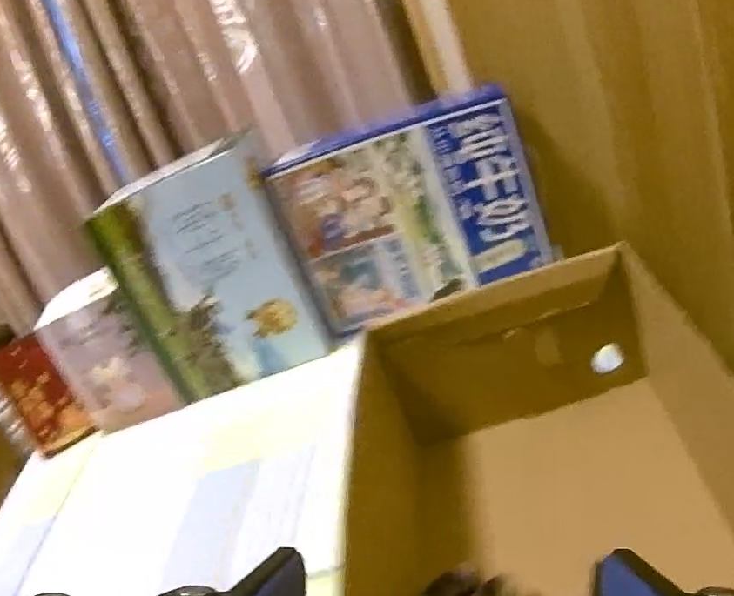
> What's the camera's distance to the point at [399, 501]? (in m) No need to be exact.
Looks like 0.43 m.
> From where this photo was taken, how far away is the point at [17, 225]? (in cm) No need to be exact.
165 cm or so.
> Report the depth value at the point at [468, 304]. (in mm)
It's roughly 495 mm from the lens.
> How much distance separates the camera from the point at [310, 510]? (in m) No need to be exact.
Roughly 0.55 m.
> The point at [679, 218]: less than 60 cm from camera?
no
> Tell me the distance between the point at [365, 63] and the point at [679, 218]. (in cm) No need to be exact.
Roughly 96 cm.
